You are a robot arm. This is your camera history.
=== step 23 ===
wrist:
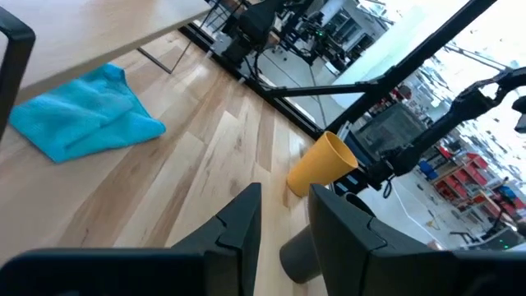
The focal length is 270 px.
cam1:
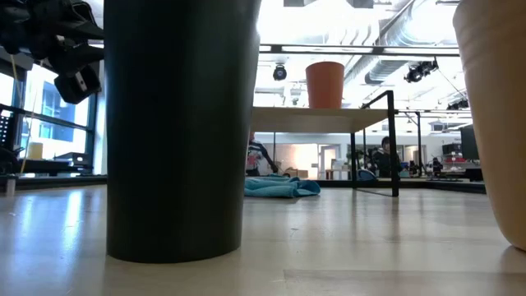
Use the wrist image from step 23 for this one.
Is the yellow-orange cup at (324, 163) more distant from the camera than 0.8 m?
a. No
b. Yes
a. No
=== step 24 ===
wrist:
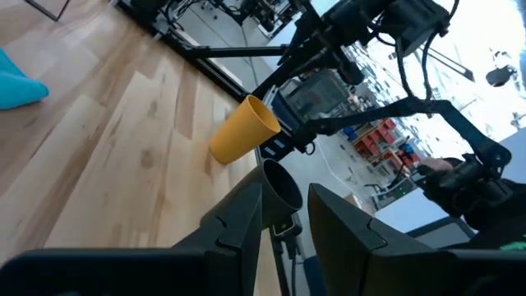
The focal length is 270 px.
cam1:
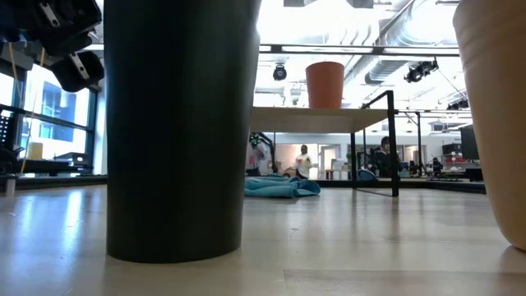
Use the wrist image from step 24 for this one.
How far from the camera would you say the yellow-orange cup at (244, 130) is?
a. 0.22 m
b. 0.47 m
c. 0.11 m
b. 0.47 m
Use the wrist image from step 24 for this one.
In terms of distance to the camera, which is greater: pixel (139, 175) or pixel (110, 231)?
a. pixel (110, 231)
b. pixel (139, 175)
b. pixel (139, 175)
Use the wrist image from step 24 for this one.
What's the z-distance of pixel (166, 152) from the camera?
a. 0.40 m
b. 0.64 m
a. 0.40 m
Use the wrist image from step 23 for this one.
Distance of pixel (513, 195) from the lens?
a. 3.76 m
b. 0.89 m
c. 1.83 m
a. 3.76 m
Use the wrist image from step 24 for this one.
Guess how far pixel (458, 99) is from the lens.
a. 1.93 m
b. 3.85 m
b. 3.85 m
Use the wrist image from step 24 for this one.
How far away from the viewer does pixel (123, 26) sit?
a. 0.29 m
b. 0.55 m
b. 0.55 m
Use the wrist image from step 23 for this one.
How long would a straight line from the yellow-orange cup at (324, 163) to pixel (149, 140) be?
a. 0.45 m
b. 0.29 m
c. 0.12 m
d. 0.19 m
b. 0.29 m
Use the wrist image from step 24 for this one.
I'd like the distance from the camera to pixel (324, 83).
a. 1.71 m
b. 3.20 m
b. 3.20 m
